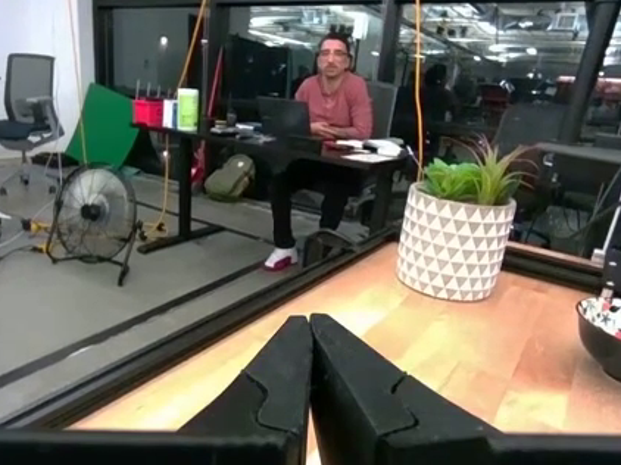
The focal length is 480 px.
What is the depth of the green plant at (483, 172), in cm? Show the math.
True size: about 11.5 cm
Endpoints: (429, 165), (523, 178)
Size in the image = sqrt((523 - 429)^2 + (178 - 165)^2) = 95 px
Depth = focal length * true size / size in the image = 480 * 11.5 / 95 = 58.1 cm
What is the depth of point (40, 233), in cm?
301.8
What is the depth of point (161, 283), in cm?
251.0
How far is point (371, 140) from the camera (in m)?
2.344
